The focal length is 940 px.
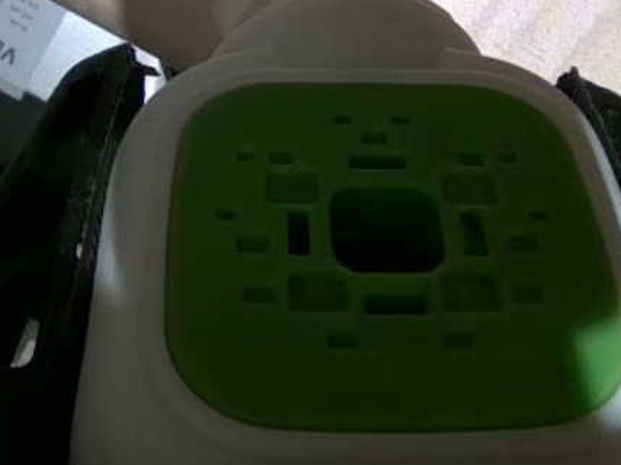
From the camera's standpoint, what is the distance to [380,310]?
8.3 cm

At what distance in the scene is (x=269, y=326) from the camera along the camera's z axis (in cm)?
8.0

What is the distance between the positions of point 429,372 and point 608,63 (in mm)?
194

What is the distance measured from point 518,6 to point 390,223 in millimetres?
171

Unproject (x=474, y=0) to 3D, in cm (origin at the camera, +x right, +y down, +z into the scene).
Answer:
(4.3, -6.2, 24.6)

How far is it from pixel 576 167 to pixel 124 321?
47 mm

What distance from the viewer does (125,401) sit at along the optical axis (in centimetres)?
7.8

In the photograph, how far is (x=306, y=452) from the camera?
74 millimetres

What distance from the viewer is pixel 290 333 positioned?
80mm

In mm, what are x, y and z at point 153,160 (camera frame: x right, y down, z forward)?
(-16, -7, 92)

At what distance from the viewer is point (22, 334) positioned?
0.301ft

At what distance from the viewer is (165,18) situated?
0.807 feet

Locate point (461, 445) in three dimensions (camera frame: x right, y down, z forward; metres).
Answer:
(0.011, 0.016, 0.075)

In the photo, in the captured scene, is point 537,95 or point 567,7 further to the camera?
point 567,7

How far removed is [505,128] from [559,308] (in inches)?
0.86

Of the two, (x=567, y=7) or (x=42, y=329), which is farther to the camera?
(x=567, y=7)

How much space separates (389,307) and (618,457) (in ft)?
0.071

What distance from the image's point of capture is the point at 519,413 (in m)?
0.077

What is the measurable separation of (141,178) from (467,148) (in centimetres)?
3.2

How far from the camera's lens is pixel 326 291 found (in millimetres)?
84
